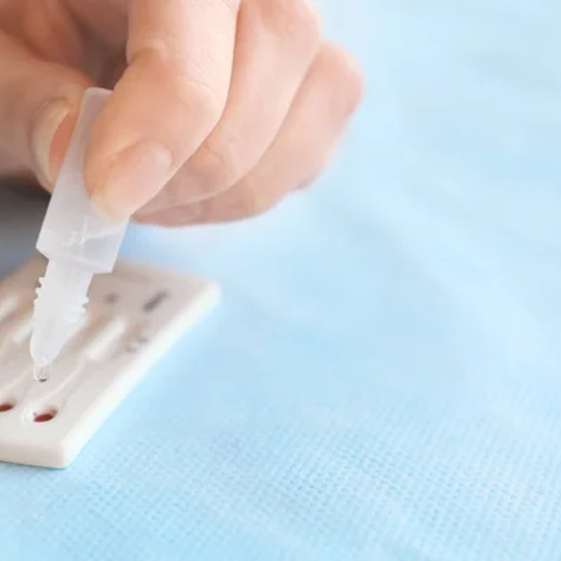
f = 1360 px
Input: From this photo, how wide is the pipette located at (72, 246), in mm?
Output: Close to 14 mm.
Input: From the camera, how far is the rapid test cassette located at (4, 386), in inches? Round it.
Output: That's 10 in.
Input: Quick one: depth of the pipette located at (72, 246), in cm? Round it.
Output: Estimated at 23 cm.
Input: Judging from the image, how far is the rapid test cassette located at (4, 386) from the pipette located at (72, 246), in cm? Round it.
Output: About 4 cm apart.
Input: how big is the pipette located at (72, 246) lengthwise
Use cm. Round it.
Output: It's about 5 cm long.
